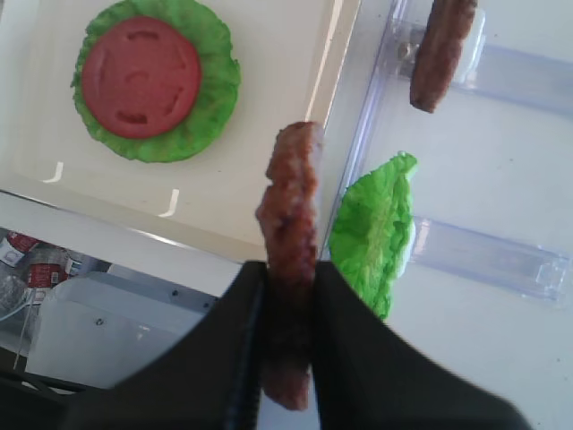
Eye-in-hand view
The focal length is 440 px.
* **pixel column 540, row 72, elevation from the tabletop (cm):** 0
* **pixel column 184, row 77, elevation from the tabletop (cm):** 3
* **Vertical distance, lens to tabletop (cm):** 32
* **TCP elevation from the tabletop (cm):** 20
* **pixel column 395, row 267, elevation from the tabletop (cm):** 5
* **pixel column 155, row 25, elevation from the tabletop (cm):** 3
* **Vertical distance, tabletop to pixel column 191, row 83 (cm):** 3
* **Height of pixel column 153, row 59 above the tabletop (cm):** 3
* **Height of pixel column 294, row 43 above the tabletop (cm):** 0
